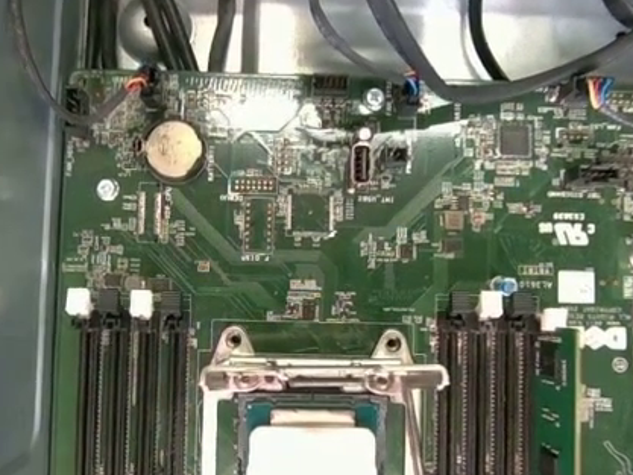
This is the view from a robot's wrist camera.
Judging by eye, point column 495, row 108 is 8.8 in from the camera.
The segment joining the flat square silver-topped cpu at column 281, row 463 and point column 374, row 348 has a length of 2.0 in.
From point column 190, row 336 to point column 349, row 311 it is 2.2 in.
The flat square silver-topped cpu at column 281, row 463 lies at roughly 7.8 in from the camera.
The range from the camera to point column 374, row 348 is 8.3 in.
Straight-line distance, point column 495, row 108 to point column 103, row 131: 5.6 in.
The camera sees point column 349, row 311 at a depth of 8.4 in.
